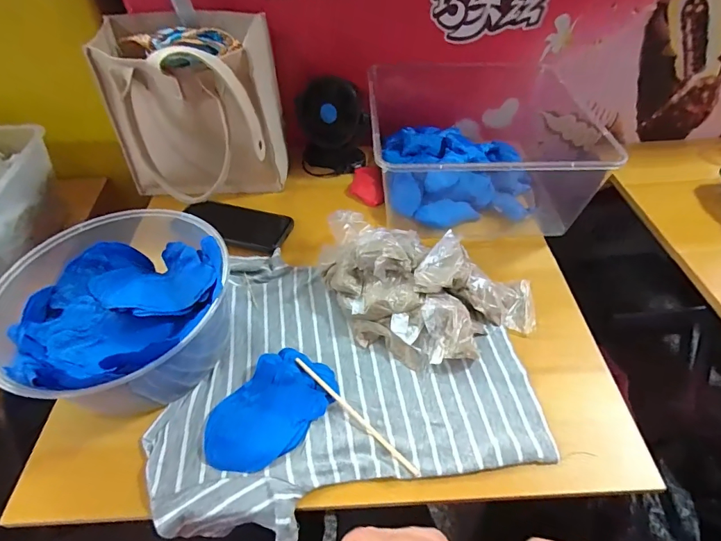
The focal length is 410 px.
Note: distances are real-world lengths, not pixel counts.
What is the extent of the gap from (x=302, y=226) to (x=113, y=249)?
24.6cm

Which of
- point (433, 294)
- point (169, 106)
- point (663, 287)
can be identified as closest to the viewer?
point (433, 294)

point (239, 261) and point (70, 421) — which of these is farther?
point (239, 261)

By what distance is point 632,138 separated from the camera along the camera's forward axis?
827mm

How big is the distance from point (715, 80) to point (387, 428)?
0.87 m

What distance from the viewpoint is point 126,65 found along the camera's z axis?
0.50 metres

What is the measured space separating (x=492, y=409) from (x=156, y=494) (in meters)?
0.33

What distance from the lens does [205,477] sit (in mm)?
381

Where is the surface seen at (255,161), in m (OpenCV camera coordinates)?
(-0.153, -0.158, 0.605)

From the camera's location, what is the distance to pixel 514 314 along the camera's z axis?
19.91 inches

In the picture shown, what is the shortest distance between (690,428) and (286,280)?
962 millimetres

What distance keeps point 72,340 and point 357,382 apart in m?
0.30

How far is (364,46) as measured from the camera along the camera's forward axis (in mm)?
664

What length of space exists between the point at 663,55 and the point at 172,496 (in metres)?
0.95

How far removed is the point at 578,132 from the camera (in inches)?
31.58

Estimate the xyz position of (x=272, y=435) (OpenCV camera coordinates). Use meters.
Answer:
(-0.086, 0.162, 0.406)

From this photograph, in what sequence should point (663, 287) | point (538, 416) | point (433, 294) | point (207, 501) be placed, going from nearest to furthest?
point (207, 501)
point (538, 416)
point (433, 294)
point (663, 287)

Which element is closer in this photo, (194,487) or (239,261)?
(194,487)

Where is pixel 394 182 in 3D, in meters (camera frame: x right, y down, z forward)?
(0.050, -0.129, 0.611)

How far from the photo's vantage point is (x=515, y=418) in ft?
1.37

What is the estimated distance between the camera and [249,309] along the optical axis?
0.52 m

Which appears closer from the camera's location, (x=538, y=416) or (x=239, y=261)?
(x=538, y=416)

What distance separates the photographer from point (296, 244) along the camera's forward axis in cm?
59.4
